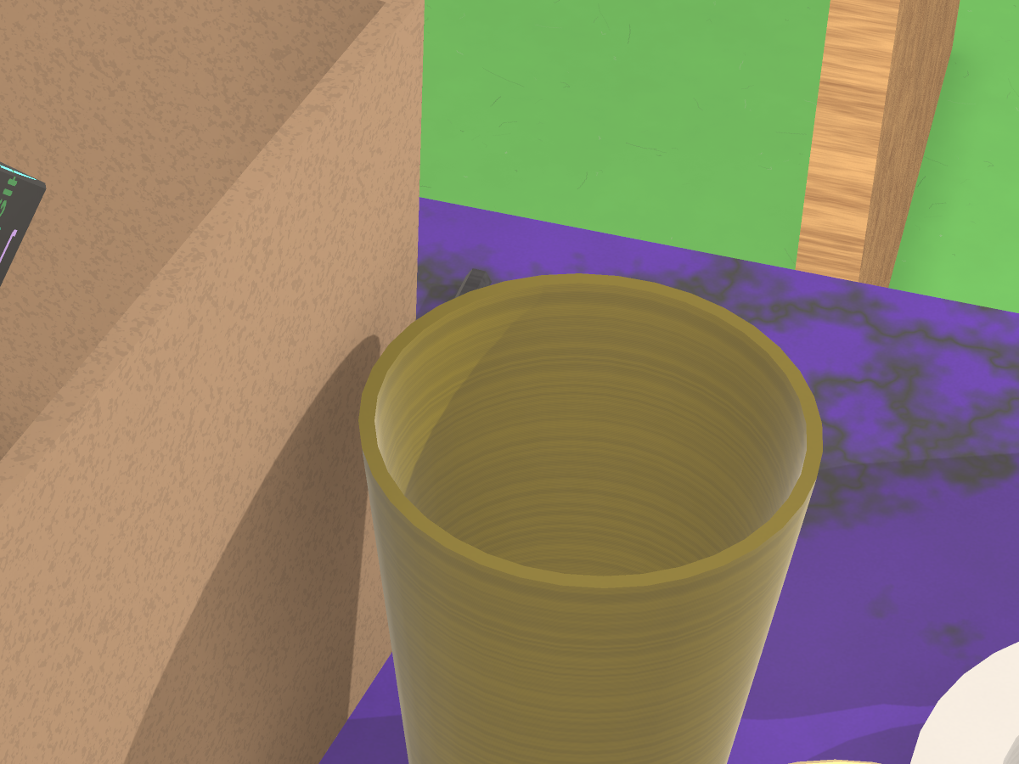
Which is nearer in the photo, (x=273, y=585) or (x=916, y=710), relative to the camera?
(x=273, y=585)

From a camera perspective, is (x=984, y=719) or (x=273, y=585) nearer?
(x=273, y=585)

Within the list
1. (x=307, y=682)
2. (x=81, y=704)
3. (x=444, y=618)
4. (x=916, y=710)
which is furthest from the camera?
(x=916, y=710)

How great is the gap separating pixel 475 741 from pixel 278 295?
0.324ft

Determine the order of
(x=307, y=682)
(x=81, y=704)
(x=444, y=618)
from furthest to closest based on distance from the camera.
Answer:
(x=307, y=682) → (x=444, y=618) → (x=81, y=704)

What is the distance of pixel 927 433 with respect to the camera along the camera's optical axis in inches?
29.84

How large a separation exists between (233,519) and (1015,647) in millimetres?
186

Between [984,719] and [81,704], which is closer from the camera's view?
[81,704]

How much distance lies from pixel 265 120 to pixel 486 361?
64mm

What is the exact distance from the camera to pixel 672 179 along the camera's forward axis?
2.353m

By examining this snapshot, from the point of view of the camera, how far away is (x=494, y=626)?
1.885 ft

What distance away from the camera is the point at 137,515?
536mm

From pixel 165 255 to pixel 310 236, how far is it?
89 millimetres

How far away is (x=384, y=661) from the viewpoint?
694 millimetres

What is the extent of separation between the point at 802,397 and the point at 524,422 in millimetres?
66

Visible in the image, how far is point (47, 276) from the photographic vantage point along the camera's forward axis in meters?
0.673

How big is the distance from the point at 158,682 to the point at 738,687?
11.4cm

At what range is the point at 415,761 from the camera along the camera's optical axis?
0.634 metres

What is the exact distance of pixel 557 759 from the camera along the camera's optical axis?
0.599 meters

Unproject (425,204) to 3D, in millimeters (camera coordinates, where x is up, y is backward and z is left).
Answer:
(46, -816, 22)

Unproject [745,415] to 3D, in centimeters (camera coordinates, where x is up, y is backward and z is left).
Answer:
(-0.7, -62.0, -4.6)

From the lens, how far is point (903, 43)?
1883mm

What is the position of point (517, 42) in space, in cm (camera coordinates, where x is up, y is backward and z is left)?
(26.6, -247.5, -0.6)
